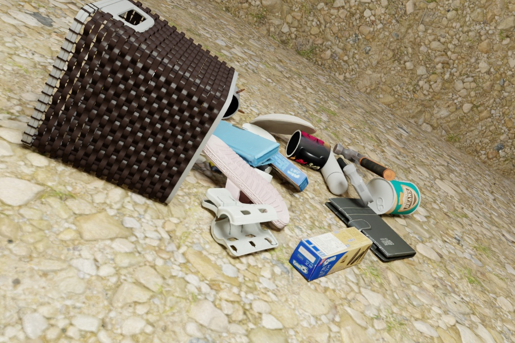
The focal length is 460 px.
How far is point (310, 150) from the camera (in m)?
1.231
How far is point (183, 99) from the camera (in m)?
0.940
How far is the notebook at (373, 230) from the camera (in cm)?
113.5
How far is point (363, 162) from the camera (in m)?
1.265
